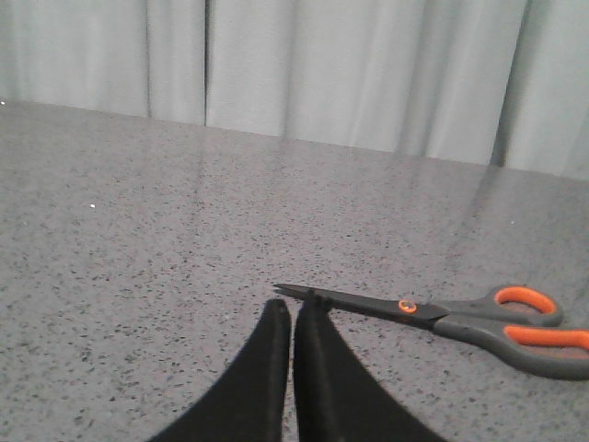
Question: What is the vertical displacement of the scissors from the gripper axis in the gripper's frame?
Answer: The up/down offset of the scissors from the tool axis, in the tool frame, is 95 mm down.

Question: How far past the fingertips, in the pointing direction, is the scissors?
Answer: Only counting the approach direction, the scissors are forward of the fingertip plane by 124 mm.

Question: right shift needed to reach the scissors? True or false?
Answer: true

